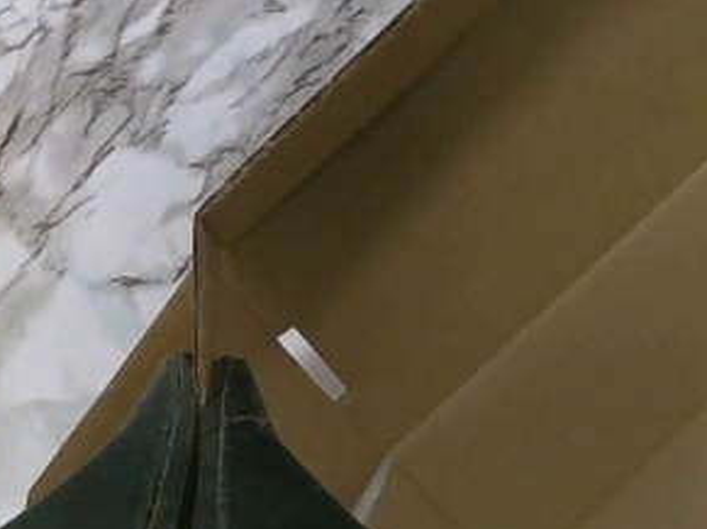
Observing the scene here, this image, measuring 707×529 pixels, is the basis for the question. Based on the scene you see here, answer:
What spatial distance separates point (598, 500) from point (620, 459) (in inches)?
0.48

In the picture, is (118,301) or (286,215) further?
(118,301)

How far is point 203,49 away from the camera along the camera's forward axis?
0.277m

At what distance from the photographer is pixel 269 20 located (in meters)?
0.279

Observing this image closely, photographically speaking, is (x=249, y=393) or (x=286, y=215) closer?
(x=249, y=393)

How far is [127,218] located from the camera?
267 millimetres

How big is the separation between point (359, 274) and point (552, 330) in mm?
69

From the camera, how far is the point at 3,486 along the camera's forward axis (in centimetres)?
25.3

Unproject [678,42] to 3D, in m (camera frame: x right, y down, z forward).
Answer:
(0.071, -0.049, 0.217)

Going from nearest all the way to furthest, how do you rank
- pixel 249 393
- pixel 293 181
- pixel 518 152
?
pixel 249 393
pixel 293 181
pixel 518 152

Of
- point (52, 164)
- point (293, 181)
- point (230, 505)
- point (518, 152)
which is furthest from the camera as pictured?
point (52, 164)

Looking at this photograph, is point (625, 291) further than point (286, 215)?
Yes

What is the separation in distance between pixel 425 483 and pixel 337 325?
0.064m

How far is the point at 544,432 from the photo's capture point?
0.826 feet

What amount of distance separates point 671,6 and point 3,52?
7.30 inches

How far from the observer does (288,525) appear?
0.274ft

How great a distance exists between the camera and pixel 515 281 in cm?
23.2

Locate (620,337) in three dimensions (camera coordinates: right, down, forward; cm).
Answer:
(6.7, 1.9, 25.2)

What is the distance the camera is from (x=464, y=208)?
20.8cm

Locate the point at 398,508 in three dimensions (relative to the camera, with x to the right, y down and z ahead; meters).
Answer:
(0.011, 0.062, 0.247)

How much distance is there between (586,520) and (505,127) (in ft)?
0.374

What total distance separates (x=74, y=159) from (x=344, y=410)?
0.112 m

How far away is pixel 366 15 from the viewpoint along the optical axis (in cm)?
28.0
